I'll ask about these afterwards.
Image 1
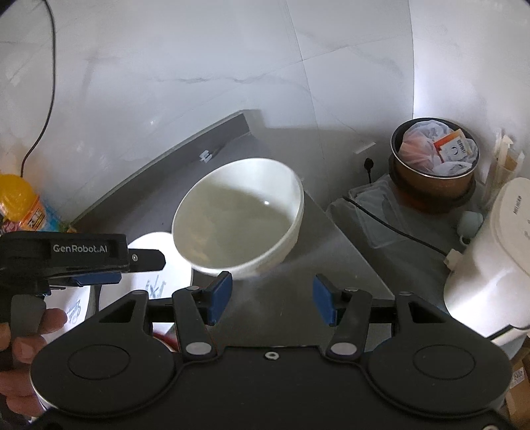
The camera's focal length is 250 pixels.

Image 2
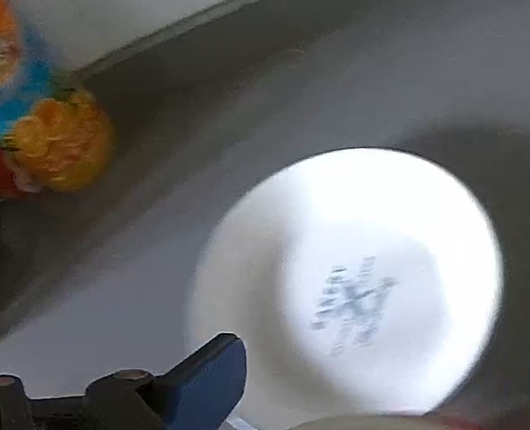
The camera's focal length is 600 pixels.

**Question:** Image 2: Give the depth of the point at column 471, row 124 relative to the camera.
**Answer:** About 14.5 in from the camera.

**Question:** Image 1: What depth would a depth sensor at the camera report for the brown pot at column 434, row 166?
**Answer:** Maybe 18.0 in.

